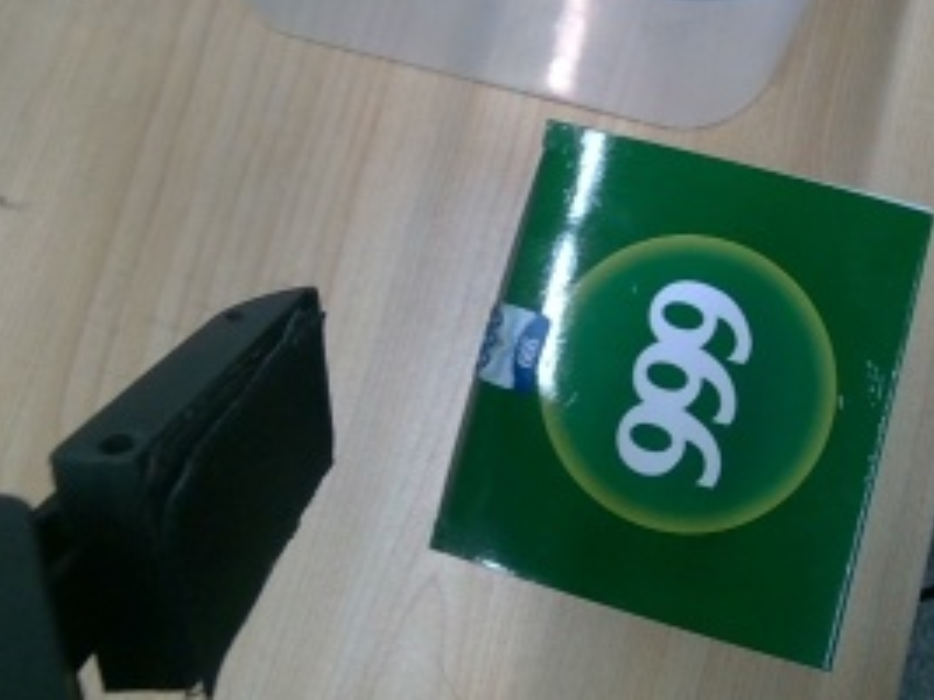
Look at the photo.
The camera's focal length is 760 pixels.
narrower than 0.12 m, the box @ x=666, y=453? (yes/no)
Yes
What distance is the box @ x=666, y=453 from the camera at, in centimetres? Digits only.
14
